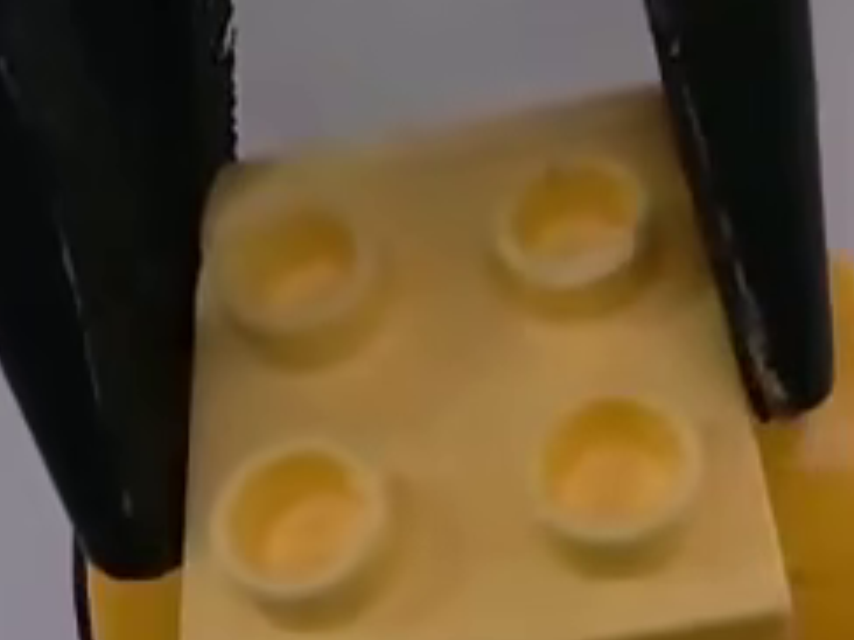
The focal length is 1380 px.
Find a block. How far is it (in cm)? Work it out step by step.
Pixel: (484, 550)
Endpoints: (191, 481), (747, 413)
Apparent size = sqrt((747 - 191)^2 + (481 - 413)^2) = 560 px
True size ≈ 3.2 cm
Distance from the camera = focal length * true size / apparent size = 1380 * 3.2 / 560 = 7.9 cm
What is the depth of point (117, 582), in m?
0.088
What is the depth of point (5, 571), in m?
0.124
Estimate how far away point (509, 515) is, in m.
0.076
